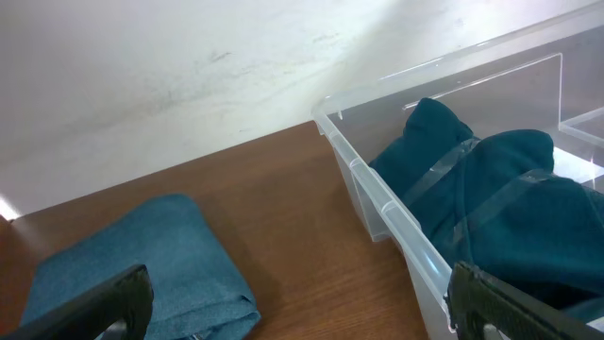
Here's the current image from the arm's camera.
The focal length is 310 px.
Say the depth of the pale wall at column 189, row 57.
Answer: Somewhere near 0.537 meters.
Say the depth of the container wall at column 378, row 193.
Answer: Somewhere near 0.180 meters.
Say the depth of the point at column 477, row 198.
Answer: Somewhere near 0.229 meters.
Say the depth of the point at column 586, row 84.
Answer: Somewhere near 0.363 meters.
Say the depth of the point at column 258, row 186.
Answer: Somewhere near 0.470 meters.
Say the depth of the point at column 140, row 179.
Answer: Somewhere near 0.615 meters.
